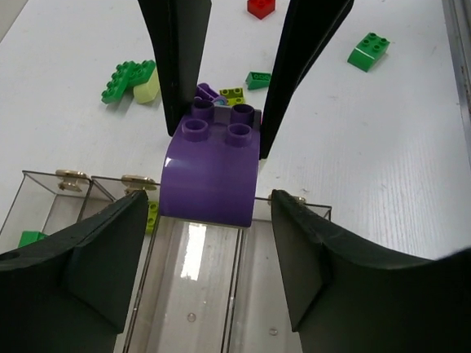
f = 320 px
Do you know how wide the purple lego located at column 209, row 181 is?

3.0 cm

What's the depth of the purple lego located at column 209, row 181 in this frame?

10.3 cm

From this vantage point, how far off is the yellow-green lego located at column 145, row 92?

42.0 cm

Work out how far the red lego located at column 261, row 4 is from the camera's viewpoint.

47.7 cm

